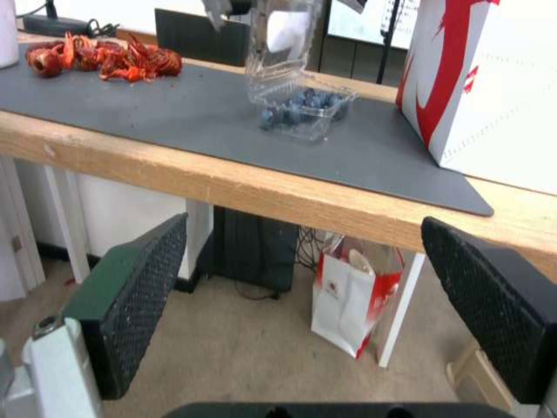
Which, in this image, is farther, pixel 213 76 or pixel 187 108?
pixel 213 76

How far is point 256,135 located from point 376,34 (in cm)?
242.3

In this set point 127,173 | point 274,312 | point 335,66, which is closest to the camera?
point 127,173

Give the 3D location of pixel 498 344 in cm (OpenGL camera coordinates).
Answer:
(6.3, -2.9, -8.1)

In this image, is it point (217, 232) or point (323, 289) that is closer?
point (323, 289)

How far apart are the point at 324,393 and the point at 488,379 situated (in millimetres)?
550

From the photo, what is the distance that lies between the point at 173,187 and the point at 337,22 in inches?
98.05

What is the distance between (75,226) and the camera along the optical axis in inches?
44.45

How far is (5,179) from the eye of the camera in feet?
3.282

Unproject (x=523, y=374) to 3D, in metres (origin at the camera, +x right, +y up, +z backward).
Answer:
(0.063, -0.032, -0.073)

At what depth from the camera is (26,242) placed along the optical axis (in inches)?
43.50

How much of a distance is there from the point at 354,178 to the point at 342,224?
0.173 ft

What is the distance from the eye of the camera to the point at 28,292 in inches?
45.02

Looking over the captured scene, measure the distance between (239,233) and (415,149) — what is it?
1143 mm

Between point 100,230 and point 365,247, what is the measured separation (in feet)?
3.722

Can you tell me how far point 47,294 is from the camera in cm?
115.3

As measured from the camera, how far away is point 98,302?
69 millimetres

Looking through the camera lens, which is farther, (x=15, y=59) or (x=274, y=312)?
(x=274, y=312)

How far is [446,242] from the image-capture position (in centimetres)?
10.3

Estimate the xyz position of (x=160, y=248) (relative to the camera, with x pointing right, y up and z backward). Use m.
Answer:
(-0.039, -0.009, -0.093)

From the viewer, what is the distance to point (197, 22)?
2.255 ft

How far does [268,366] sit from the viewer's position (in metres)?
1.050

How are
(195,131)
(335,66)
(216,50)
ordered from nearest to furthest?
1. (195,131)
2. (216,50)
3. (335,66)
